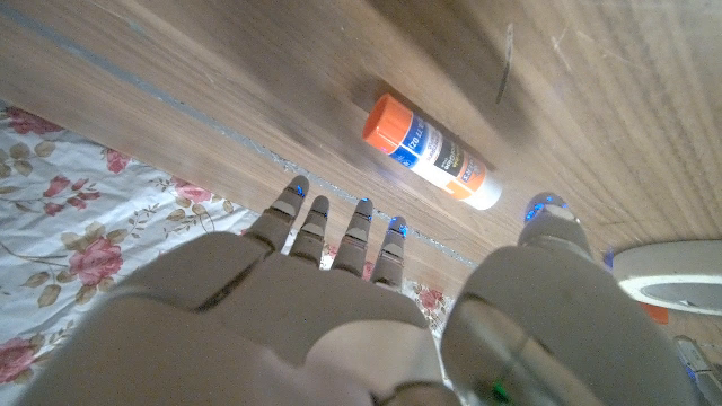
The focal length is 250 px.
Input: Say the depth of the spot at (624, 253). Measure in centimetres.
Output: 22.2 cm.
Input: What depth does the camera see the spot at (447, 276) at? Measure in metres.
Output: 0.500 m.
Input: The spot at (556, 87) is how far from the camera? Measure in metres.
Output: 0.113 m.
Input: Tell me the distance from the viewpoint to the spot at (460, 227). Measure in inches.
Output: 10.8 in.
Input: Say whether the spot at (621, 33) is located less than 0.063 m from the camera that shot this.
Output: No.
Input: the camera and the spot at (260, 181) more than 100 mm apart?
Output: Yes.
